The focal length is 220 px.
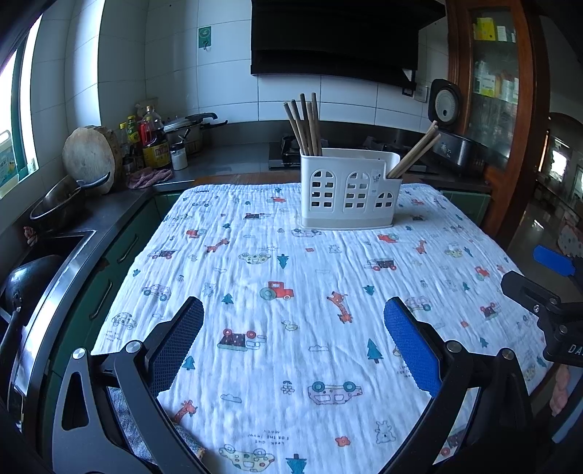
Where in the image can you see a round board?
(91, 153)

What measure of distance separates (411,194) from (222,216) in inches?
19.95

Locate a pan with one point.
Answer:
(58, 204)

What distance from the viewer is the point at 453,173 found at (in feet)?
2.903

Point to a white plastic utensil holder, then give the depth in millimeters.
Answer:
[348,190], 381 millimeters

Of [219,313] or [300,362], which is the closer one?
[300,362]

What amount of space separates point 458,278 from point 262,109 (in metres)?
1.134

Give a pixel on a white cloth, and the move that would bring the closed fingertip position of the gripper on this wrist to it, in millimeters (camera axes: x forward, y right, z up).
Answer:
[291, 277], offset (191, -3, -25)

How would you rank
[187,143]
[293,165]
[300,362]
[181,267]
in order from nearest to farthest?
[300,362], [181,267], [293,165], [187,143]

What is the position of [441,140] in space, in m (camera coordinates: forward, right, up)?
(0.894, 0.753, 0.489)

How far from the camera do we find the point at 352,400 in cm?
17.7

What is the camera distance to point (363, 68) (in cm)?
88.3

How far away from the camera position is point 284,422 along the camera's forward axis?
0.523 ft

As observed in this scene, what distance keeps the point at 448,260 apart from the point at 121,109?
4.307 feet

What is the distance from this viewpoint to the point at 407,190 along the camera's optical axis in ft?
1.967

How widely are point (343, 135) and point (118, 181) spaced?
1109 millimetres

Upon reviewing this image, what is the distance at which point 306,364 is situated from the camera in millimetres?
214

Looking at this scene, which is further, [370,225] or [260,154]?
[260,154]

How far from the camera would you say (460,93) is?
2.744 feet

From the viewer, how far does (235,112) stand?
3.401ft

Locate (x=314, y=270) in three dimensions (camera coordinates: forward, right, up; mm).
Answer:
(334, 31, -52)
